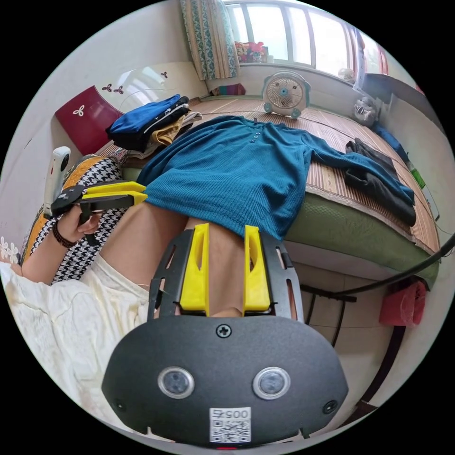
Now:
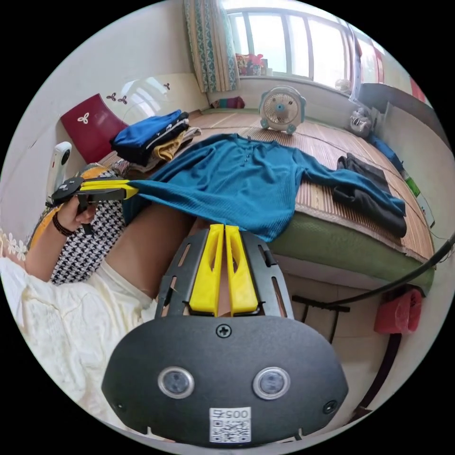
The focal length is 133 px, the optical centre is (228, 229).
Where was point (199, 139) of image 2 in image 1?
[201, 122]
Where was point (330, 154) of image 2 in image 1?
[337, 139]
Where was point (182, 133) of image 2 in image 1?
[182, 117]
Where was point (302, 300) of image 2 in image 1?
[309, 289]
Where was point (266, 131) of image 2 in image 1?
[270, 115]
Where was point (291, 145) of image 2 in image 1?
[297, 128]
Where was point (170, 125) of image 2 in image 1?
[169, 109]
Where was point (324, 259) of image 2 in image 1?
[337, 246]
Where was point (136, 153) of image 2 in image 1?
[133, 139]
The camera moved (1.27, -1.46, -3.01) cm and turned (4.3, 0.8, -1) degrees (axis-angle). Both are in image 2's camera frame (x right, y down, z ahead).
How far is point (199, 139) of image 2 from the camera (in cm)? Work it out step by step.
In image 1: (201, 122)
Lens distortion: too large to triangulate
Depth ≈ 62.5 cm
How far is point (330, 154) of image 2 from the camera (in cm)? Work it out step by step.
In image 1: (337, 139)
Lens distortion: too large to triangulate
Depth ≈ 45.4 cm
